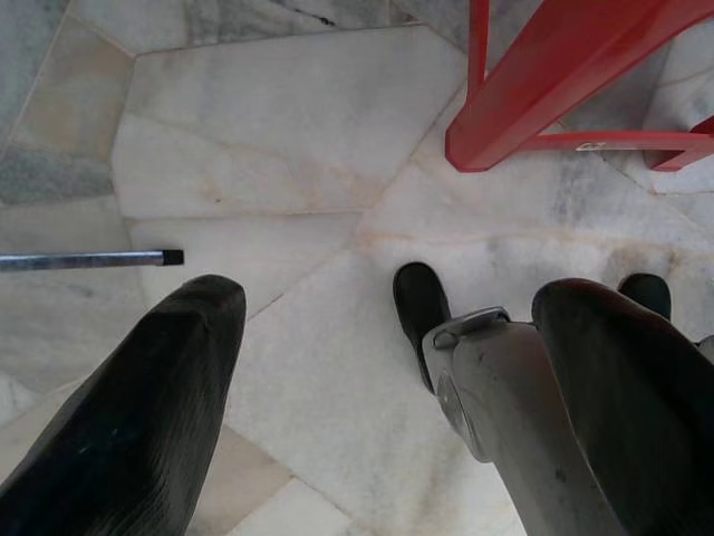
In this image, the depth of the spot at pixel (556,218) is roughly 0.63 m.
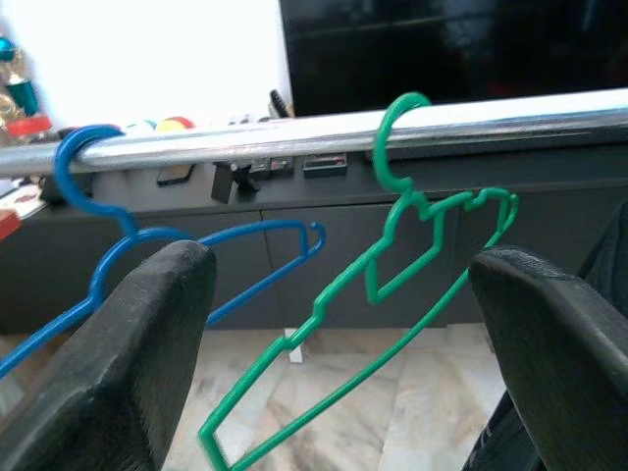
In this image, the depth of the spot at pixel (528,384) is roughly 0.08 m.
